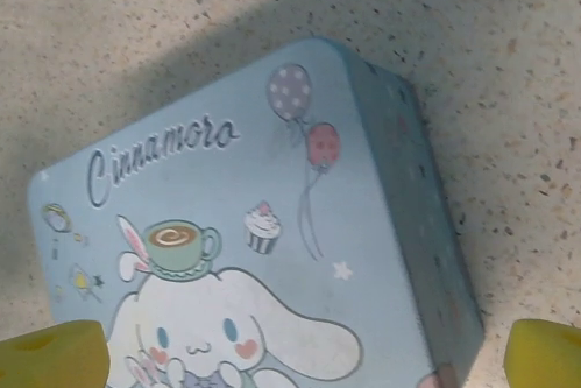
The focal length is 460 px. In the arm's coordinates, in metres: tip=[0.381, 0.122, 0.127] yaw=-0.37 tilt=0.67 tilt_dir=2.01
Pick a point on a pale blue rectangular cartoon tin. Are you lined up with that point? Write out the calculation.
Pale blue rectangular cartoon tin: pixel (256, 244)
Going straight down, the gripper lands at: (378, 293)
Offset right in the picture ≈ -0.041 m
Offset up in the picture ≈ 0.012 m
Picture right, in the arm's axes = (cos(yaw), sin(yaw)) = (cos(-0.37), sin(-0.37)) = (0.932, -0.362)
Picture up, in the arm's axes = (-sin(yaw), cos(yaw)) = (0.362, 0.932)
Move = offset right × picture right + offset up × picture up = -0.041 × (0.932, -0.362) + 0.012 × (0.362, 0.932) = (-0.034, 0.026) m
New position = tip + move = (0.381, 0.122) + (-0.034, 0.026) = (0.347, 0.148) m
Length of the move = √((-0.034)² + 0.026²) = 0.043 m
Lined up (within 0.02 m)? 0.043 ≥ 0.02, so no
